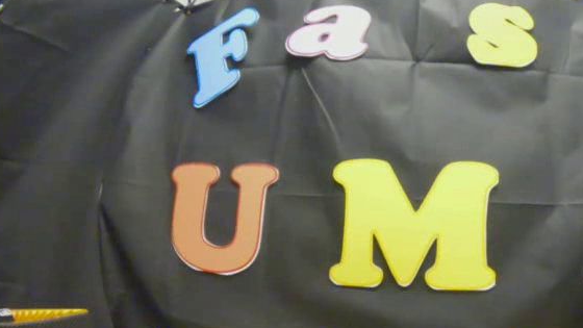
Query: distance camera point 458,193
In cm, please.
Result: 60.2 cm
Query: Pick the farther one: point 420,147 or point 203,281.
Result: point 203,281
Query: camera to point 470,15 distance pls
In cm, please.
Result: 68.8 cm
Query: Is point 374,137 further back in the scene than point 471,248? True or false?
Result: true
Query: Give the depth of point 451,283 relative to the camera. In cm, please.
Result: 56.0 cm
